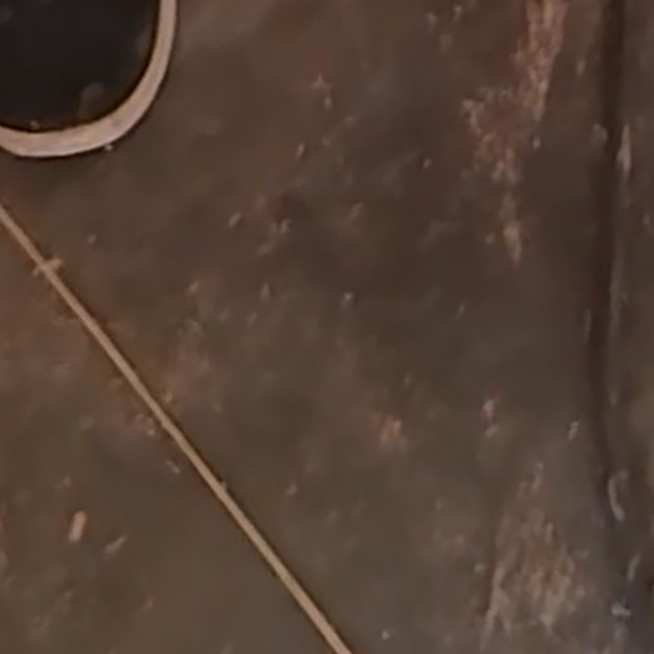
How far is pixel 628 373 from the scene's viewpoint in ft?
1.608

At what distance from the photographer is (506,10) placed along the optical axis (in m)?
0.537

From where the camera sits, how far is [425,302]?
1.663ft

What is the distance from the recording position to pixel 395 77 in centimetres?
53.4

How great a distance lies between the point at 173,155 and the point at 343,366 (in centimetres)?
11.6

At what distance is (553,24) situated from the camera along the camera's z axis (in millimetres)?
535

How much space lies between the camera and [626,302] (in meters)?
0.499

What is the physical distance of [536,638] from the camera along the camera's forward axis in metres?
0.472

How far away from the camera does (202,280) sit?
51.4 cm

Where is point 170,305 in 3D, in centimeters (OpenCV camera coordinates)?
(-6.4, -0.9, 51.2)

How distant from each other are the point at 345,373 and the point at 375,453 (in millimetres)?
35

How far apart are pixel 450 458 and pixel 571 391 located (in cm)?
5.5

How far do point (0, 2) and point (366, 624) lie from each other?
28.9 cm

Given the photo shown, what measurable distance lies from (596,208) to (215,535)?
0.672 feet

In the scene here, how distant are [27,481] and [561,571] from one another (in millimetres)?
213

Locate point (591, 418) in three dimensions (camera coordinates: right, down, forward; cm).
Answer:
(10.5, 3.6, 48.9)

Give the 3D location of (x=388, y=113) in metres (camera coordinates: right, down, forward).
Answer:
(0.027, -0.091, 0.530)

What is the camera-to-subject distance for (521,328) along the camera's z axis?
50.1 cm
